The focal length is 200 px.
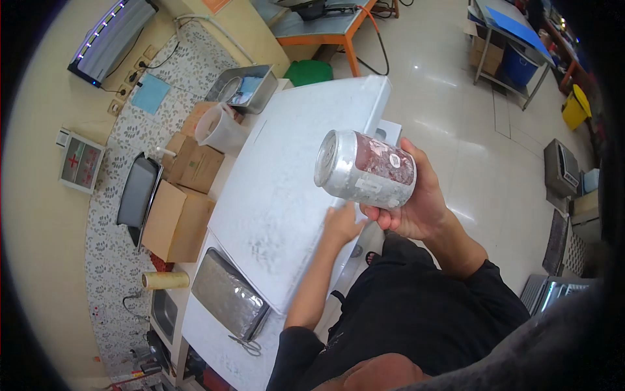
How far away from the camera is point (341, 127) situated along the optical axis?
0.592 metres

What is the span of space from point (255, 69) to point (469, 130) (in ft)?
5.913

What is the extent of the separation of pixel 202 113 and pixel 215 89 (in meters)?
0.278

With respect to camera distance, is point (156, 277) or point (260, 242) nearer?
point (260, 242)

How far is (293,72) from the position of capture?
1439mm

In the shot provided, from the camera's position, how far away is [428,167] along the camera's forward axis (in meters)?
0.189

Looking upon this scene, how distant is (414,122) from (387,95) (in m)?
1.229

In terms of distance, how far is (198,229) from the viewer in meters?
0.970

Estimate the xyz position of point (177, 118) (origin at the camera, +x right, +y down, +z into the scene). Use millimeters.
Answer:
(-854, -493, 1042)

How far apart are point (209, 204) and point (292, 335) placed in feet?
2.797

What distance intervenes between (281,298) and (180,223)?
67.9 centimetres

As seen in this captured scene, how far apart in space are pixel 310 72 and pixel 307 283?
1.527 meters

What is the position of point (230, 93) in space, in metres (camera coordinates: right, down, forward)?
(-0.564, -0.729, 1.245)

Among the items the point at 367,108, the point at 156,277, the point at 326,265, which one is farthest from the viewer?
the point at 156,277

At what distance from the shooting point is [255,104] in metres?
0.997

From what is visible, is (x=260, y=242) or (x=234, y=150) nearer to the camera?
(x=260, y=242)

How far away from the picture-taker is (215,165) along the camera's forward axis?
1.066m

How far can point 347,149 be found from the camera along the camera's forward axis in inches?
6.30

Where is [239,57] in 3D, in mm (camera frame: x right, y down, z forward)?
(-447, -892, 1033)

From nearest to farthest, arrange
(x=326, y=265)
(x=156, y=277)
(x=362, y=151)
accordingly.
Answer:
(x=362, y=151) → (x=326, y=265) → (x=156, y=277)

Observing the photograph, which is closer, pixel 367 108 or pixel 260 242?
pixel 367 108

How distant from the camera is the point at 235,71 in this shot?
1177 millimetres

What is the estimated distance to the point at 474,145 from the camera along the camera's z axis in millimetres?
1241
